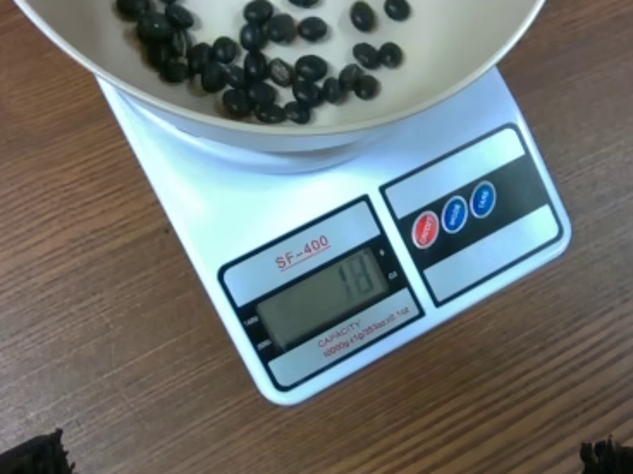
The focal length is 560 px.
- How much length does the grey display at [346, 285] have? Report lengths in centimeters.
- 5.1 cm
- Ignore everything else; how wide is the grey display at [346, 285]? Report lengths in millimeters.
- 20 mm
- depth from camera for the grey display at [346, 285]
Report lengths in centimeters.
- 22.6 cm
